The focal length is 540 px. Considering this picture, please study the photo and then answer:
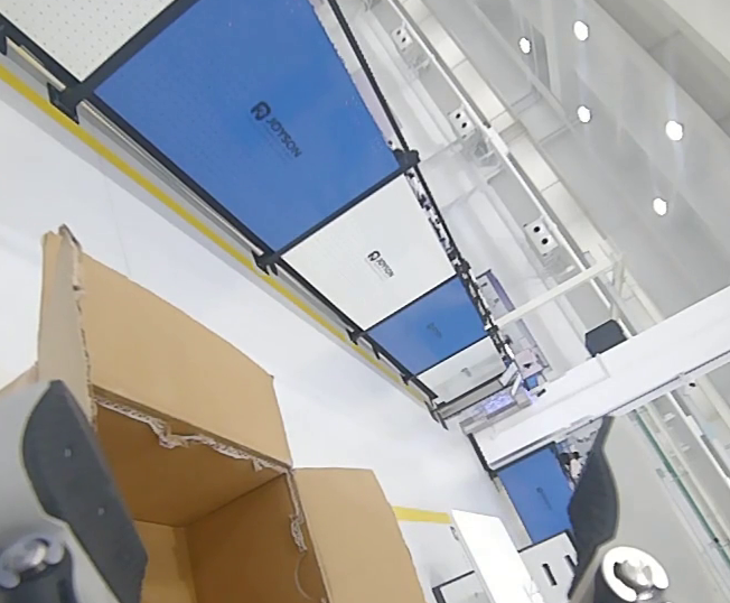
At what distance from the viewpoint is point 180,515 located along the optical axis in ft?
1.820

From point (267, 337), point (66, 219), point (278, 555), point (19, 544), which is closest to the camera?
point (19, 544)

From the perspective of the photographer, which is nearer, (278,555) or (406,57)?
(278,555)

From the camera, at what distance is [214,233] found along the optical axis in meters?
2.947

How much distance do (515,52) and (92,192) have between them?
7262 millimetres

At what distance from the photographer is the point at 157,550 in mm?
526

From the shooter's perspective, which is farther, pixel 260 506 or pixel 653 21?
pixel 653 21

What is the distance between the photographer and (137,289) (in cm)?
47.4

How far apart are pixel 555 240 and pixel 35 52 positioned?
6.542 metres

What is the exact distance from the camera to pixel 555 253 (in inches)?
290.36

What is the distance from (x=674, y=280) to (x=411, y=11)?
4.917 meters

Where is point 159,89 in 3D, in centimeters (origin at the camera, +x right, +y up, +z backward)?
(-87.0, 89.4, -236.8)

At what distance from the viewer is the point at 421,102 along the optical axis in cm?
749.0

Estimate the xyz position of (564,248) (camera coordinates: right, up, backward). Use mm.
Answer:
(2631, 683, -7393)

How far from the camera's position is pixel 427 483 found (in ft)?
13.501

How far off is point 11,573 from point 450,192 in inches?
301.97

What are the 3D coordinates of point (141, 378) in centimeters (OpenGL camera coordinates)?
(-18.0, -6.0, -41.9)

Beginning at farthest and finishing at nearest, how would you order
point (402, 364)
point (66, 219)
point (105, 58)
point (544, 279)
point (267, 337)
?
point (544, 279) → point (402, 364) → point (267, 337) → point (105, 58) → point (66, 219)

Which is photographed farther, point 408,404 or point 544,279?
point 544,279

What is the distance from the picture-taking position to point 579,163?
768.1cm

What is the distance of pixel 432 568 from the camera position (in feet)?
10.261

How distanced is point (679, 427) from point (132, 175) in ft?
23.200

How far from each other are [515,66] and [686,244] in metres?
3.317
